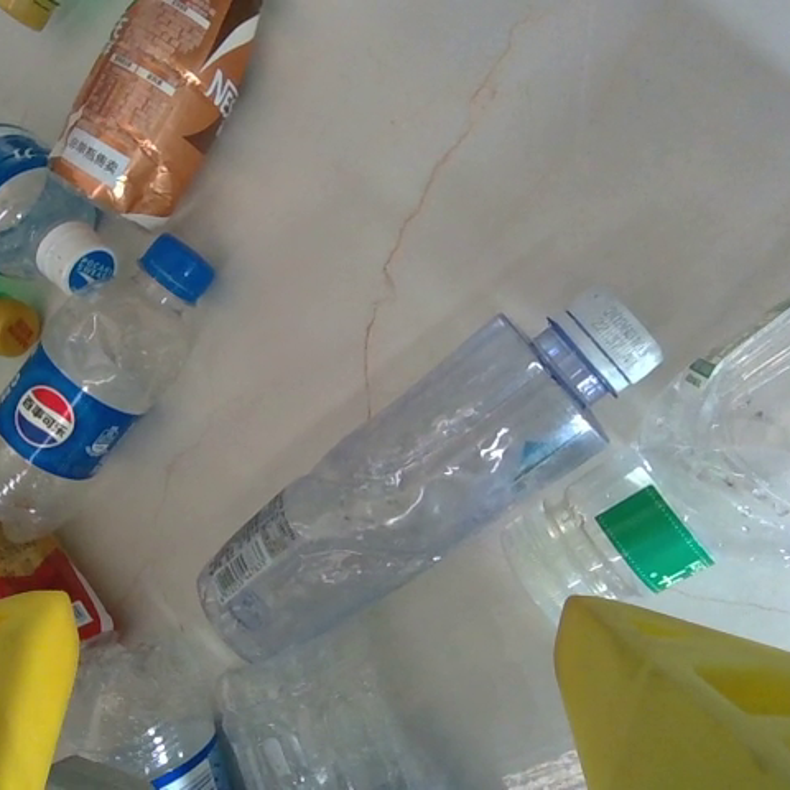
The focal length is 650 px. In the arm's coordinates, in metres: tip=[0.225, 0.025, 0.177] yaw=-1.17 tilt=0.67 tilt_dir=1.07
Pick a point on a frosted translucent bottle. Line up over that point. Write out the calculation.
Frosted translucent bottle: at (496, 423)
Spot straight below the gripper: (485, 517)
Gap right in the picture ≈ 0.004 m
Gap up in the picture ≈ 0.029 m
Picture right, in the arm's axes = (cos(yaw), sin(yaw)) = (cos(-1.17), sin(-1.17)) = (0.390, -0.921)
Picture up, in the arm's axes = (-sin(yaw), cos(yaw)) = (0.921, 0.390)
Move = gap right * picture right + gap up * picture up = 0.004 * (0.390, -0.921) + 0.029 * (0.921, 0.390) = (0.028, 0.008) m
New position = tip + move = (0.225, 0.025) + (0.028, 0.008) = (0.253, 0.033) m
Length of the move = sqrt(0.028^2 + 0.008^2) = 0.029 m
Lined up before moving (within 0.02 m)? 0.029 >= 0.02, so no
